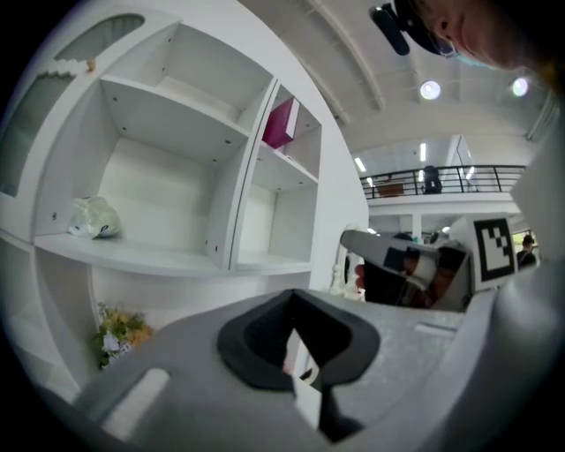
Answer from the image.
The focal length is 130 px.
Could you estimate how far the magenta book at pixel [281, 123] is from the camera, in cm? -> 30.4 cm
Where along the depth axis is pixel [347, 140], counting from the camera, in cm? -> 404.6 cm
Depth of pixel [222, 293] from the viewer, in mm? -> 470 mm
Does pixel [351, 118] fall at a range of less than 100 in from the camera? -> no
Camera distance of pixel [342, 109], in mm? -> 3403 mm
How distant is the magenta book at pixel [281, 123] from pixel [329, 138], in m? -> 1.033 m
